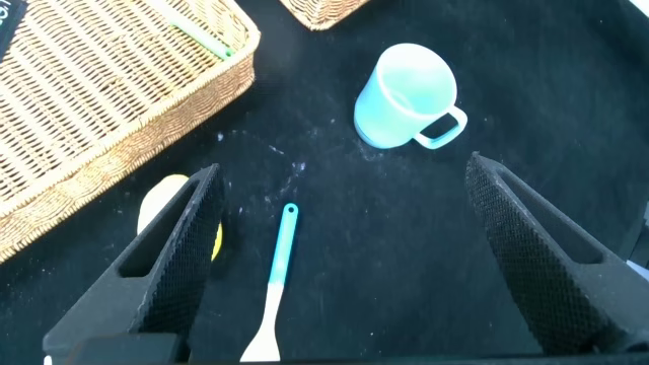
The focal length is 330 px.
Prompt: Depth reading at the surface at (368,156)? I need it in metres.
Response: 0.374 metres

Prompt: How far does the camera sit from the surface at (156,176)? I need it in metres.
Response: 0.316 metres

Prompt: Estimate the distance between the camera and the surface at (164,305). I need it in metres.
Response: 0.078 metres

Prompt: What distance separates the surface at (153,263) from the camera? I need it in metres.
Response: 0.084 metres

Prompt: Compute the depth of the surface at (462,75) in camera coordinates. I need it in metres.
Response: 0.441 metres

